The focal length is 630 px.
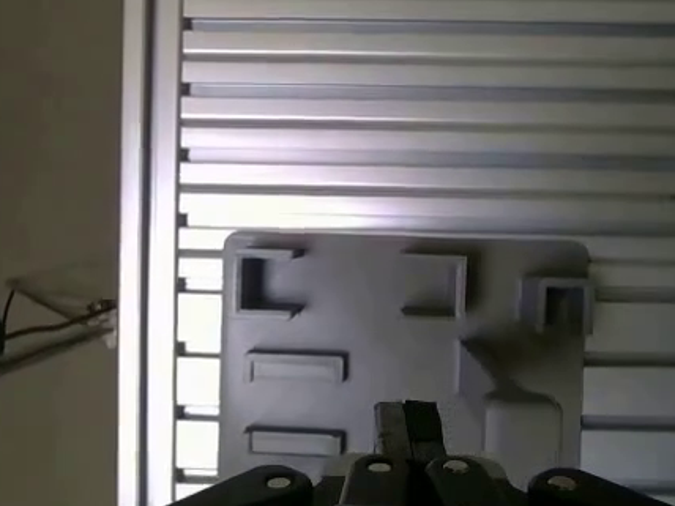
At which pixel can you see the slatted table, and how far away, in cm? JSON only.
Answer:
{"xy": [481, 60], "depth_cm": 37.0}

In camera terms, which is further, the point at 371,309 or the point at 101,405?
the point at 101,405

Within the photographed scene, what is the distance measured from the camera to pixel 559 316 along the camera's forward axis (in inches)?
13.85

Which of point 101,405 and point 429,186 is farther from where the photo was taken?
point 101,405

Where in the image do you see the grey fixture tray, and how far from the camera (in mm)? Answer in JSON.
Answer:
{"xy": [513, 399], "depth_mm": 234}

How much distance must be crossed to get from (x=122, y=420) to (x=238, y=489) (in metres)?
0.310

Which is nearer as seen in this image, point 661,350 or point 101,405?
point 661,350

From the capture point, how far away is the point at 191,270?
386 millimetres

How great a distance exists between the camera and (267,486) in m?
0.108

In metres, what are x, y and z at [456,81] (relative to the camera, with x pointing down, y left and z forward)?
(-0.103, -0.071, 0.371)

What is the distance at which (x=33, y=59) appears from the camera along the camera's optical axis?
1.184 meters

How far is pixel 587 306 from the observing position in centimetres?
32.8

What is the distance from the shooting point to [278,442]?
1.208 ft

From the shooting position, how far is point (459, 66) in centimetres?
37.1

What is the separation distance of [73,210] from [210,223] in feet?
2.976

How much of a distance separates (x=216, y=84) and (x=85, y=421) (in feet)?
3.271

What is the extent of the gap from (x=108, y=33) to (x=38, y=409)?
0.722m

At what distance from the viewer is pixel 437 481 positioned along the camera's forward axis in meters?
0.110

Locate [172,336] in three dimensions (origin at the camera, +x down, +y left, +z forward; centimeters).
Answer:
(5.1, 10.1, 38.6)
